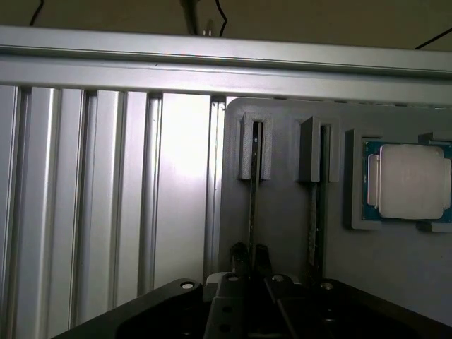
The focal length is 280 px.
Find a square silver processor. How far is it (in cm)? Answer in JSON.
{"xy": [409, 181], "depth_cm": 15.7}
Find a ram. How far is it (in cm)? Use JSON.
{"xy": [252, 198], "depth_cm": 16.4}
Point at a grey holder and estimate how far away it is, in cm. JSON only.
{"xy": [283, 218], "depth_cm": 16.8}
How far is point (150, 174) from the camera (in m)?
0.173
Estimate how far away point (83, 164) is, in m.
0.171
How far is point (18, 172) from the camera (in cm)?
16.9
